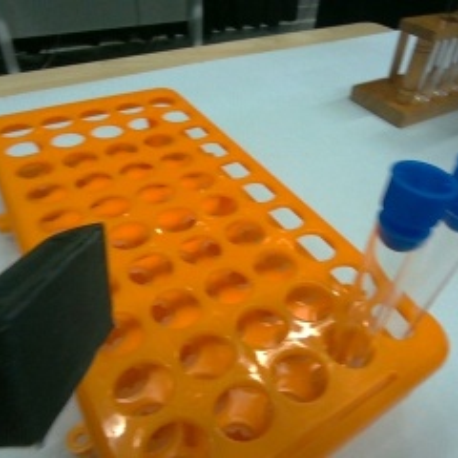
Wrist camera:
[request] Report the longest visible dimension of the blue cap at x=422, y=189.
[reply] ~23mm.
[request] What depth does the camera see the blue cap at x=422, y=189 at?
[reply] ~95mm.
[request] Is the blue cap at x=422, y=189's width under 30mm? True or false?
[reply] True.
